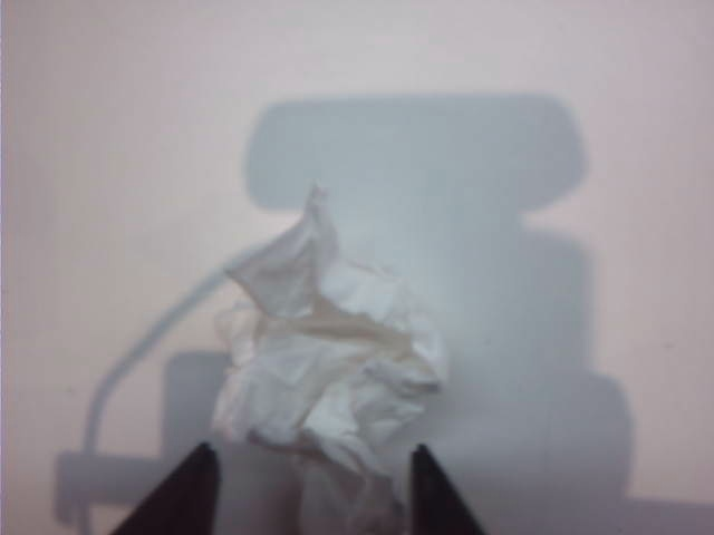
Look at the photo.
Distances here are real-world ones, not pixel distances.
d(the spot at pixel (x=47, y=514), the spot at pixel (x=552, y=181)) - 0.164 meters
d(the spot at pixel (x=23, y=166), the spot at pixel (x=533, y=136)) - 0.138 meters
d(the spot at pixel (x=469, y=420), the spot at pixel (x=222, y=369)) - 0.066 meters
viewer distance to the spot at pixel (x=469, y=420) - 0.129 meters
range to the spot at pixel (x=47, y=514) - 0.143 meters
